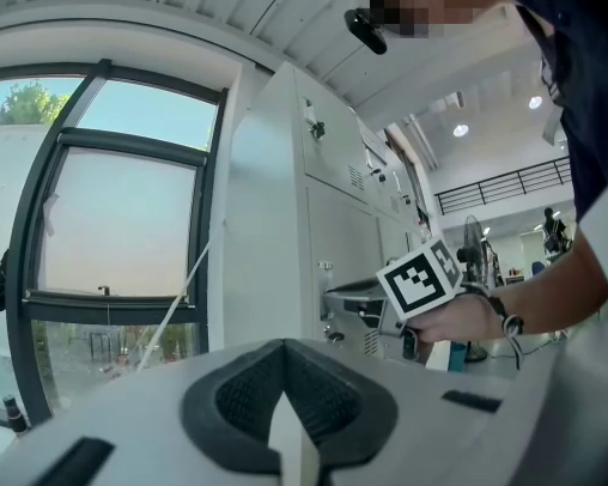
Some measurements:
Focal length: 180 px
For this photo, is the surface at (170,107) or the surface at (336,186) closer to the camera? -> The surface at (336,186)
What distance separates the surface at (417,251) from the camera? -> ~7.1 inches
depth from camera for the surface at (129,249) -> ~24.2 inches
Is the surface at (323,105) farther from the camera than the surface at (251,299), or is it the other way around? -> The surface at (323,105)
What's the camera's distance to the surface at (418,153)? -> ~205.3 inches
